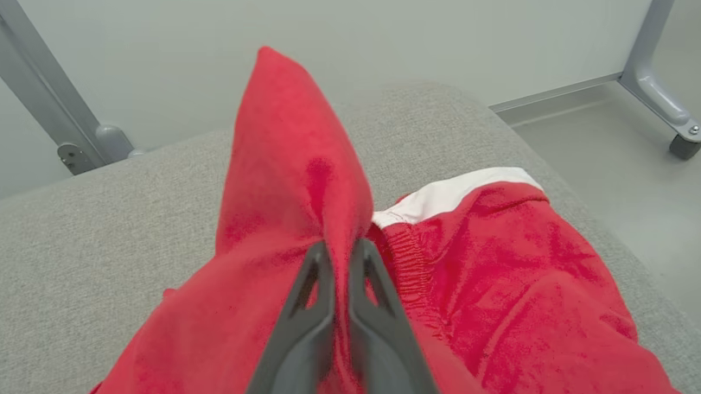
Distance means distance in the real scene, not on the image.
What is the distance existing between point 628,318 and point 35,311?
1.217 feet

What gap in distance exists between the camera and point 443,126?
382 millimetres

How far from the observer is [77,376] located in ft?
0.776

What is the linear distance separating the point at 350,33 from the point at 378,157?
282 mm

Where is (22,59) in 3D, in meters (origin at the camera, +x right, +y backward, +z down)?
(-0.382, -0.468, -0.162)

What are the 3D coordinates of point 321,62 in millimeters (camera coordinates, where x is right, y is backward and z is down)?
(-41, -582, -182)

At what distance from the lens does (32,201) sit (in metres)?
0.350

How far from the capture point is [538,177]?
0.330 m

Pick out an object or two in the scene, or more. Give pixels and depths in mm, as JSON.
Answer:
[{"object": "garment", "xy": [516, 315], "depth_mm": 226}]

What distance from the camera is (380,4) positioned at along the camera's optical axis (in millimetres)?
554

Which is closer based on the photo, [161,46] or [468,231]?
[468,231]

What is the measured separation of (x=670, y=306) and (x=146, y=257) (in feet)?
1.130

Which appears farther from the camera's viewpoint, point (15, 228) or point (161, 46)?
point (161, 46)

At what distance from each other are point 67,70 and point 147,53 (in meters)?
0.098

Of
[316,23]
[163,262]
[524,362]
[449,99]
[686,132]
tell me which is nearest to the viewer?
[524,362]

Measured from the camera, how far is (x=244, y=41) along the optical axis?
52.8 centimetres

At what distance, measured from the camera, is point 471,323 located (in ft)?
0.761

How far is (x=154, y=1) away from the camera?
1.512 feet
